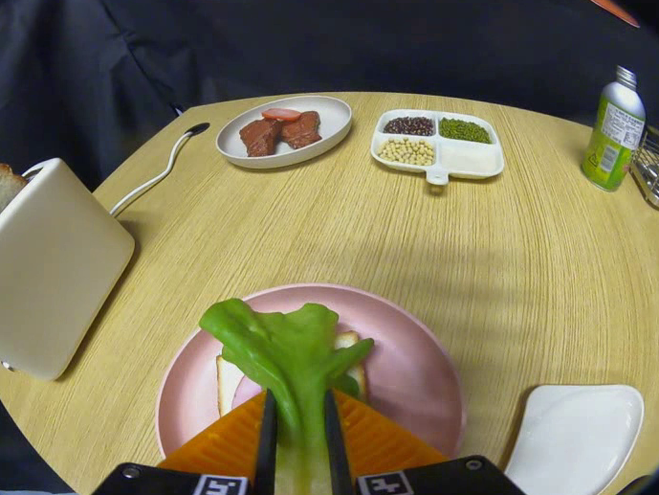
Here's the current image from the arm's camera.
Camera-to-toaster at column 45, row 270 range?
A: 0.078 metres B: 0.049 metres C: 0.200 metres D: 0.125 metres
C: 0.200 metres
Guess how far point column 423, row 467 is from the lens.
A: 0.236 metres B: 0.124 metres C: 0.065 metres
C: 0.065 metres
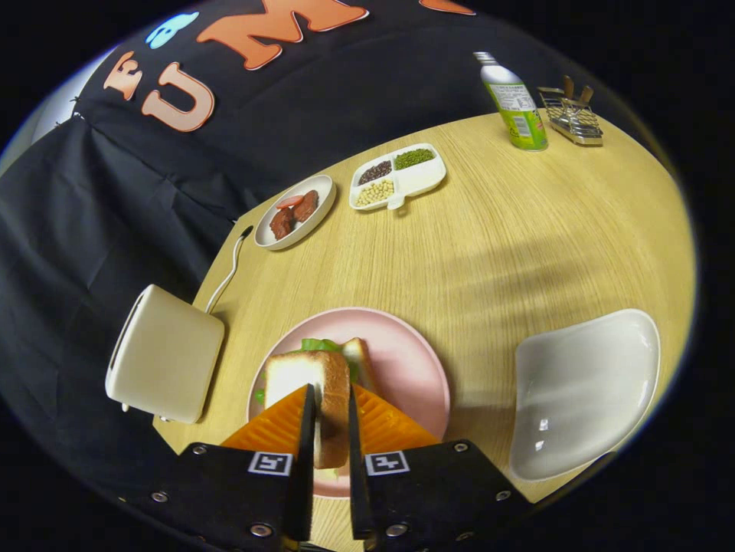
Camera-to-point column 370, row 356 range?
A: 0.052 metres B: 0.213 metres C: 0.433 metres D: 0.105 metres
B: 0.213 metres
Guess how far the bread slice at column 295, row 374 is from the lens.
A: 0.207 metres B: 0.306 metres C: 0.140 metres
C: 0.140 metres
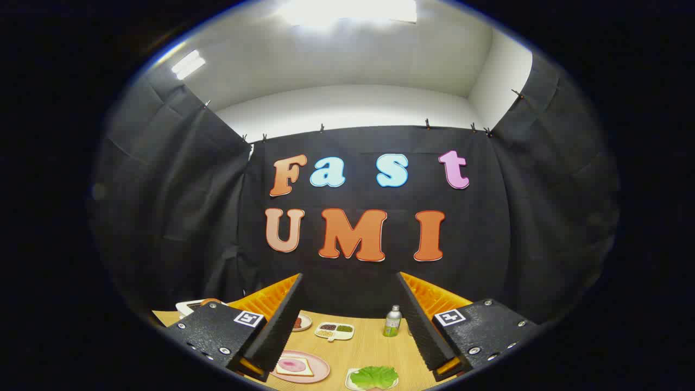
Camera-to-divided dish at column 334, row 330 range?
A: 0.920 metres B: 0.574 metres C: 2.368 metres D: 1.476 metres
B: 0.574 metres
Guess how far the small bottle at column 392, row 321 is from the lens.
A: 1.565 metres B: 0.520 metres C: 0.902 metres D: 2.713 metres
B: 0.520 metres
